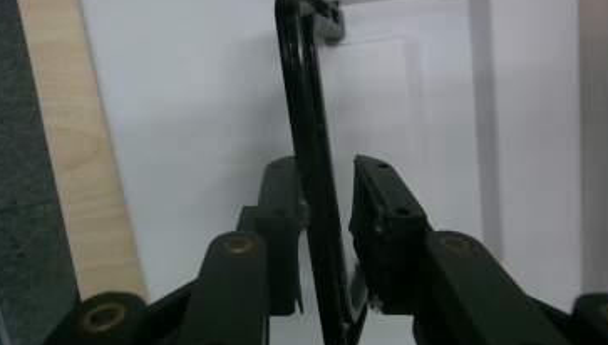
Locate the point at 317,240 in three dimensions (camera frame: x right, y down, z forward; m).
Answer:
(0.003, 0.016, 0.085)

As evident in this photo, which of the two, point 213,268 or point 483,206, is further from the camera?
point 483,206

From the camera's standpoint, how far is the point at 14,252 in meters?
0.838

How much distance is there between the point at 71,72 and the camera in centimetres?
14.7

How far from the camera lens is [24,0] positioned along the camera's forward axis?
0.458 ft

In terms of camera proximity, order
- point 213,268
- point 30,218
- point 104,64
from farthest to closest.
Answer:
point 30,218, point 104,64, point 213,268

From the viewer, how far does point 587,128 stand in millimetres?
148

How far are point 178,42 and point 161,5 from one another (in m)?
0.014

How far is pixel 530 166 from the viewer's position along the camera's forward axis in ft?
0.474

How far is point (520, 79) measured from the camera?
13.8 centimetres

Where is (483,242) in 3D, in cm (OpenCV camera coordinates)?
(7.2, 2.8, 15.0)

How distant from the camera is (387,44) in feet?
0.442

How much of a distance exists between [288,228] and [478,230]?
105 mm

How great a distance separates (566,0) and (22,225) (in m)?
1.040

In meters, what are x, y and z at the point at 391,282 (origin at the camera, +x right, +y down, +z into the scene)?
(0.019, 0.024, 0.081)

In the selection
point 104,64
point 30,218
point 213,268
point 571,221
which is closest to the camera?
point 213,268

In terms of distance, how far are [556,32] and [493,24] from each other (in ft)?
0.079

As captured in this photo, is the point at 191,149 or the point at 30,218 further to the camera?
the point at 30,218

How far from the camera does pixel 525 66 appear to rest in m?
0.138

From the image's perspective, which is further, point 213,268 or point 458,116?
point 458,116

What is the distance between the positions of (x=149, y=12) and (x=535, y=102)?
0.148m

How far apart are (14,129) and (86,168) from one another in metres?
0.832

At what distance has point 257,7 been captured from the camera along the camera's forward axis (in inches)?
5.09
